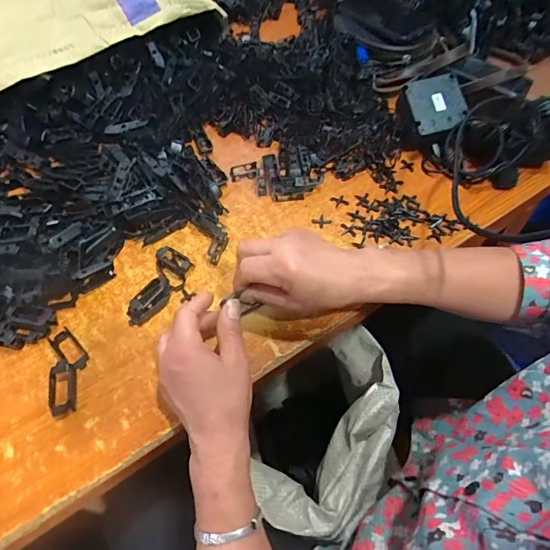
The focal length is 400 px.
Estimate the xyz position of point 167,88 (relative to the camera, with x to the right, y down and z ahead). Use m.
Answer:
(-0.164, -0.283, 0.612)

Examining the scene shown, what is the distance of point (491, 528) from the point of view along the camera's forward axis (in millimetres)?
252

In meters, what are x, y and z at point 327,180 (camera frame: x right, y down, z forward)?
(0.071, -0.127, 0.544)

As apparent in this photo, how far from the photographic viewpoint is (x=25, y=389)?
401 millimetres

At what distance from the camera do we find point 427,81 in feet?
1.78

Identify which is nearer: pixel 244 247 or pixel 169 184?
pixel 244 247

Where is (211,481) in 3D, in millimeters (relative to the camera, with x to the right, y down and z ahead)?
(-48, 156, 304)

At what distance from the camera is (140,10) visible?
24.43 inches

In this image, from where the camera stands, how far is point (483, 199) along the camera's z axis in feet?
1.69

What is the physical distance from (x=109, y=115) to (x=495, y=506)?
2.115ft

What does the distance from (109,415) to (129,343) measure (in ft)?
0.25

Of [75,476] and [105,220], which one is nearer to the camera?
[75,476]

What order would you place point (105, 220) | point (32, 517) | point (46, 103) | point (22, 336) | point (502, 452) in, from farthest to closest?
point (46, 103), point (105, 220), point (22, 336), point (32, 517), point (502, 452)

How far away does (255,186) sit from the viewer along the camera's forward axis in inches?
21.27

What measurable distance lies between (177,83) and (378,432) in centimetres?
57.0

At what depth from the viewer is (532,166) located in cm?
53.0

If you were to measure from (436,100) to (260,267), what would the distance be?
0.37 metres

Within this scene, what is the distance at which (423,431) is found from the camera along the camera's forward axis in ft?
1.84

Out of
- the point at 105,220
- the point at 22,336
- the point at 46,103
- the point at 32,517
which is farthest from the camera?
the point at 46,103

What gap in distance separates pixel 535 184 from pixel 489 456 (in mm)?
385

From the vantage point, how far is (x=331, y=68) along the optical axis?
61.3 cm

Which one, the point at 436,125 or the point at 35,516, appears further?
the point at 436,125

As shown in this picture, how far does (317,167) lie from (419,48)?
29.6 centimetres
